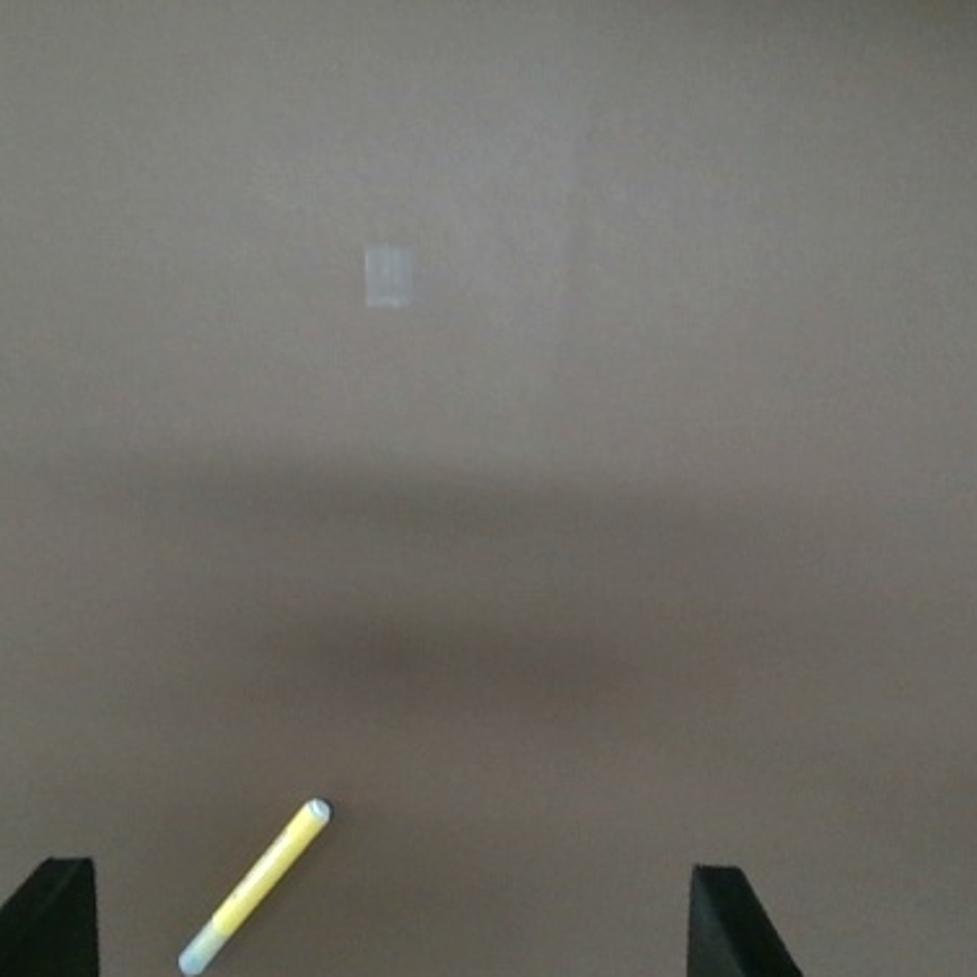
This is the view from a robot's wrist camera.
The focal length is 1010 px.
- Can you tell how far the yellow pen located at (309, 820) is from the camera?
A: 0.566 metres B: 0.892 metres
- A
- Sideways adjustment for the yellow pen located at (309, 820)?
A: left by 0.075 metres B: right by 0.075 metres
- A
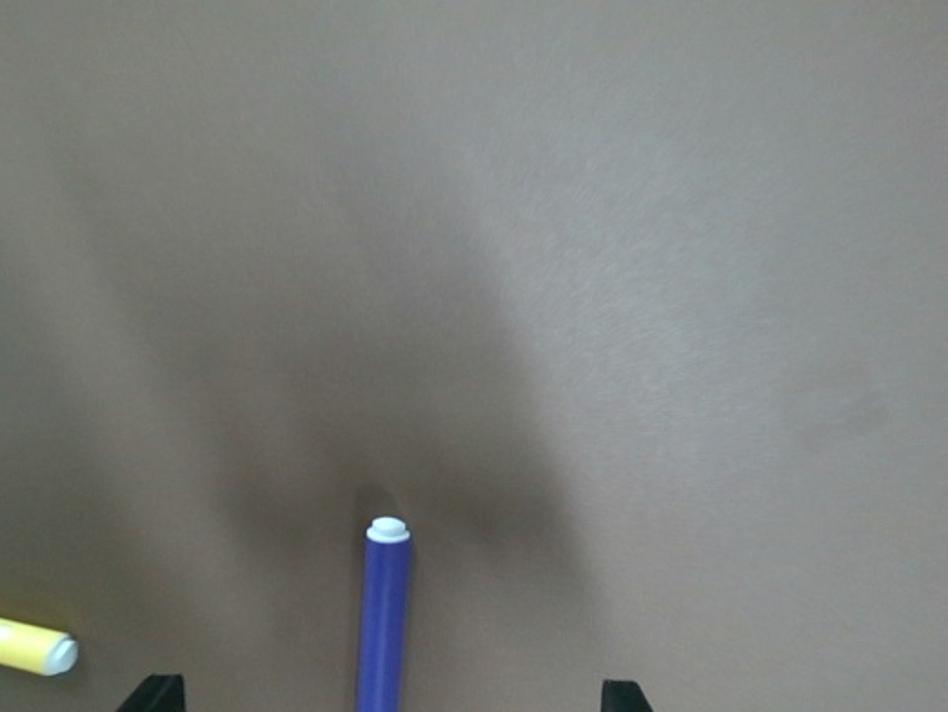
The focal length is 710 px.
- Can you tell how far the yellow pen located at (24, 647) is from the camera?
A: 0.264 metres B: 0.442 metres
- A
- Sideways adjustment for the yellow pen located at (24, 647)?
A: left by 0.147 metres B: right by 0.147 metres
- A
